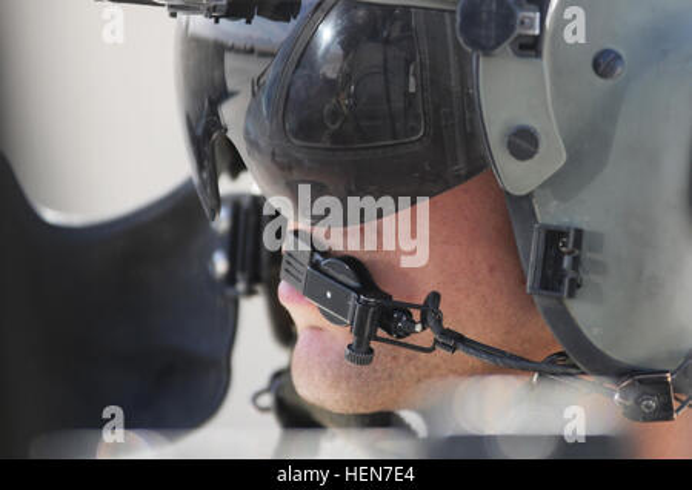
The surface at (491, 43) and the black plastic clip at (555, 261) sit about 90 millimetres from each other.
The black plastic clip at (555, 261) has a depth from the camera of 581 millimetres.
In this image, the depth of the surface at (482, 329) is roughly 641 millimetres.
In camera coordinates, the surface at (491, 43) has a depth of 555 millimetres.
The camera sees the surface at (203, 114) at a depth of 638 millimetres.
